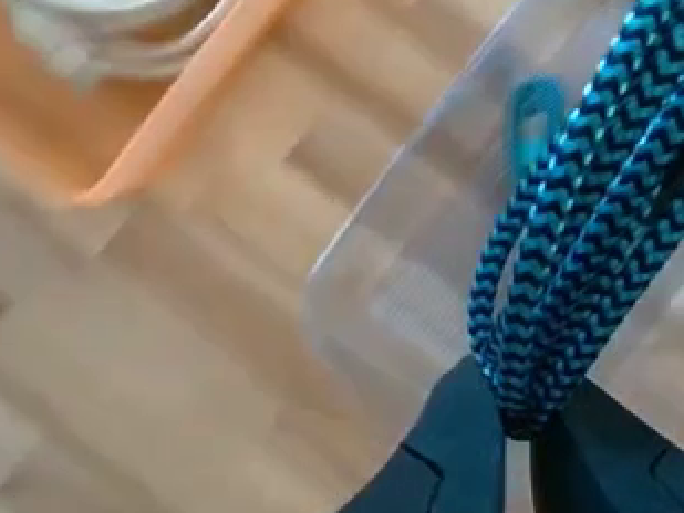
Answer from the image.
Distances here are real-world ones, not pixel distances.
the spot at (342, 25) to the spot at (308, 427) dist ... 0.204 meters.
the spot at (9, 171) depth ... 0.384 meters.
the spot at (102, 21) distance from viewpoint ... 0.342 meters.
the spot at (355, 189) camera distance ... 0.365 meters.
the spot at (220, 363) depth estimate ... 0.372 meters.
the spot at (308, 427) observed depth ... 0.367 meters.
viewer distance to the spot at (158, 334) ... 0.376 meters.
